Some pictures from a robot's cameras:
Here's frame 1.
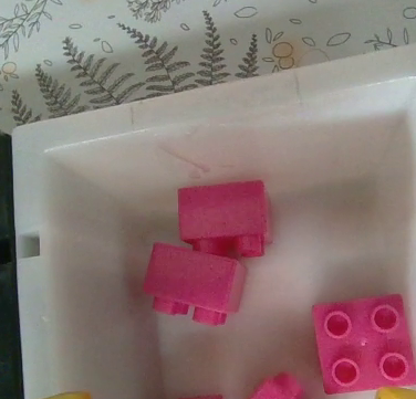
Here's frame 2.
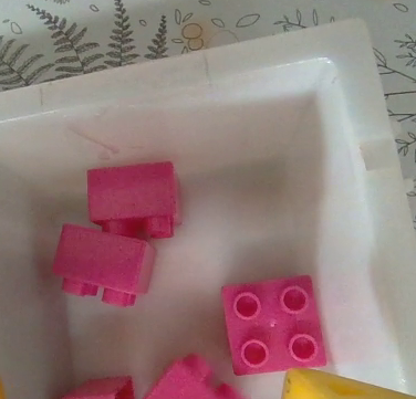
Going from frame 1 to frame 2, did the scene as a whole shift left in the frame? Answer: yes
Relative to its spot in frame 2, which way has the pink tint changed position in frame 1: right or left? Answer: right
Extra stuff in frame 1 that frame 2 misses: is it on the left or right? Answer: left
